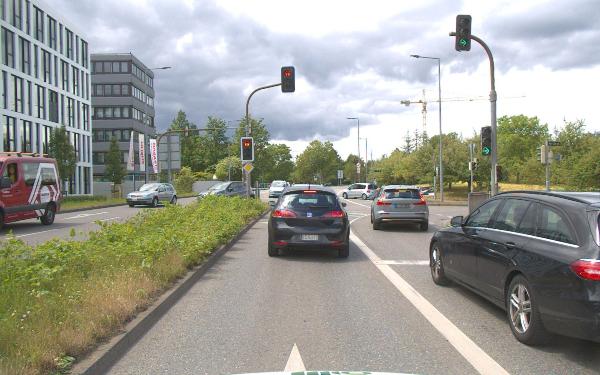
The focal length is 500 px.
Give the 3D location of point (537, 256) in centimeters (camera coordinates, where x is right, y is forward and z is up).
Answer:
(228, 494, -67)

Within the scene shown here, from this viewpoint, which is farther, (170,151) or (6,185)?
(170,151)

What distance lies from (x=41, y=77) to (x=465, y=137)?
43.2 m

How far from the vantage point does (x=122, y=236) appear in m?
9.11

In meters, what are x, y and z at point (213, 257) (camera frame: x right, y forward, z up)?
(-1.73, 9.55, -1.31)

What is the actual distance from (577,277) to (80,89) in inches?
2404

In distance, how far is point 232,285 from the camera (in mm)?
7610

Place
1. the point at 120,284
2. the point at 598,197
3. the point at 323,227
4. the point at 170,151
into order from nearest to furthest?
the point at 598,197 → the point at 120,284 → the point at 323,227 → the point at 170,151

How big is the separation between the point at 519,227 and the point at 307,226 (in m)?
5.03

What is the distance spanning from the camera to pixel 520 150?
6861cm

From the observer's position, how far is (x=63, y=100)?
5325cm

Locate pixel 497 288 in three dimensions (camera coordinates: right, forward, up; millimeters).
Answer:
(2248, 5873, -1153)

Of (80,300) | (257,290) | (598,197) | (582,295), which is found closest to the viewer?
(582,295)

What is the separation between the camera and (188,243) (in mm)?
8944

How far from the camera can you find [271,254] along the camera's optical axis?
10.8 m

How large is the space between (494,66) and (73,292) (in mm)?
13287

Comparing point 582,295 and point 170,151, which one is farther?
point 170,151

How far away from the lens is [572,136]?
2154 inches

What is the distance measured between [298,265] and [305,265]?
0.44 feet

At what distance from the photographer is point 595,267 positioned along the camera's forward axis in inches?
157

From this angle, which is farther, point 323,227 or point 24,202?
point 24,202

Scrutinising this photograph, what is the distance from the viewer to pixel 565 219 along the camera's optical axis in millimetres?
4815

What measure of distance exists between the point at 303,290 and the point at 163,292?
207cm
